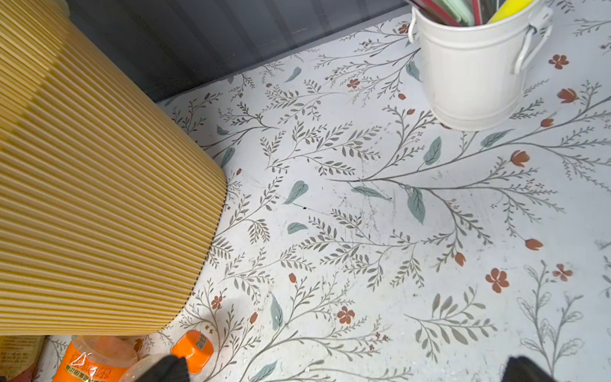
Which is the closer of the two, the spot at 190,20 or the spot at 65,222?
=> From the camera's viewpoint, the closer of the spot at 190,20 and the spot at 65,222 is the spot at 65,222.
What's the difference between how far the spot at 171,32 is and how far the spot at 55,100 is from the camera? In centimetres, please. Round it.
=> Relative to the camera, the spot at 171,32 is deeper than the spot at 55,100 by 24 centimeters.
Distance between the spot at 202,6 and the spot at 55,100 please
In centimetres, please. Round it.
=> The Euclidean distance from the spot at 202,6 to the spot at 55,100 measures 27 centimeters.
